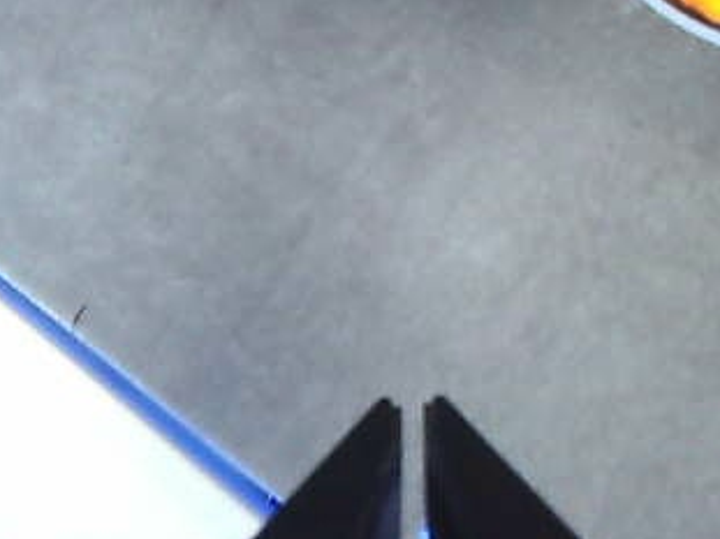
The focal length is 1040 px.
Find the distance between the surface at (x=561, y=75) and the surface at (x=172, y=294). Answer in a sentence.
Taking depth into account, the surface at (x=561, y=75) and the surface at (x=172, y=294) are 17.2 cm apart.
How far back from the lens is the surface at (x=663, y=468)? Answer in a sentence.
The surface at (x=663, y=468) appears at a camera distance of 32.2 cm.
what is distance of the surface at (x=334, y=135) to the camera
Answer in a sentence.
The distance from the camera to the surface at (x=334, y=135) is 39.5 cm.
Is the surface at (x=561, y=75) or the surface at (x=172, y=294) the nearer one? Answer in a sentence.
In this photo, of the surface at (x=561, y=75) and the surface at (x=172, y=294), the one closer to the camera is the surface at (x=561, y=75).
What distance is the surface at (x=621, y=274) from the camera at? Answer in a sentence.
The camera is separated from the surface at (x=621, y=274) by 33.8 cm.
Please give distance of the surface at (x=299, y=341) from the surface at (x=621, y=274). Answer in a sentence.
Measured point to point, the surface at (x=299, y=341) and the surface at (x=621, y=274) are 11.9 cm apart.
